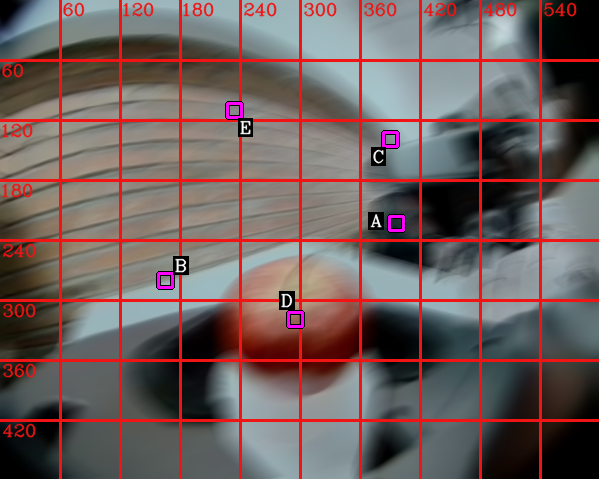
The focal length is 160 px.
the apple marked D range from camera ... 0.056 meters
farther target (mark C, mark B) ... mark C
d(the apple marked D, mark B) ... 0.463 meters
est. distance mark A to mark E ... 1.294 meters
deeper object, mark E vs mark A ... mark A
